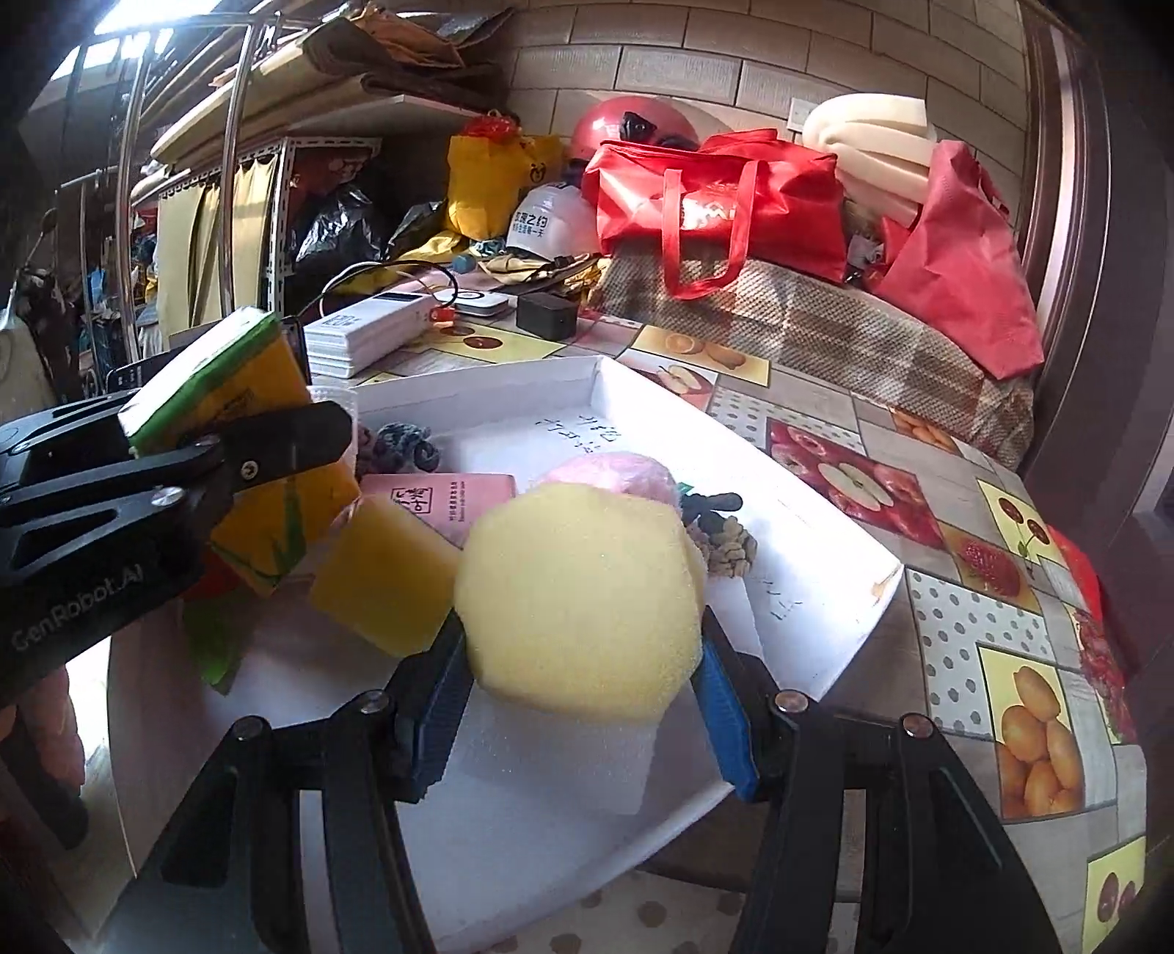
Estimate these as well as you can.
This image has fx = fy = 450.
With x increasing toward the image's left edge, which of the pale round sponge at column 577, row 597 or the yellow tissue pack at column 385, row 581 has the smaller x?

the pale round sponge

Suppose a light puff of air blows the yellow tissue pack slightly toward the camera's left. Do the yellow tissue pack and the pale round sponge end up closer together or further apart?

further apart

